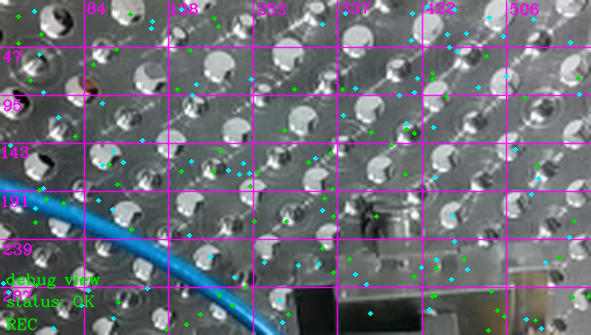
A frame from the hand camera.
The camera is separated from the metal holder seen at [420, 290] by 12.4 cm.
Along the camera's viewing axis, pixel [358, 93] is 24.0 cm out.
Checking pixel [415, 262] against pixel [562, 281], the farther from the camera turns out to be pixel [562, 281].
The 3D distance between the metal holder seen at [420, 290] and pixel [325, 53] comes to 12.3 cm.
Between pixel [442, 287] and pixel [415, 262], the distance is 0.8 cm.
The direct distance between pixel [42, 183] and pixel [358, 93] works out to 9.9 cm.
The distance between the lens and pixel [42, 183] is 25.5 cm.
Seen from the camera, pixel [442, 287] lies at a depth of 12.4 cm.
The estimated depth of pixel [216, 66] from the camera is 23.9 cm.
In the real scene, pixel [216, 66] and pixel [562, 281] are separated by 13.1 cm, point to point.
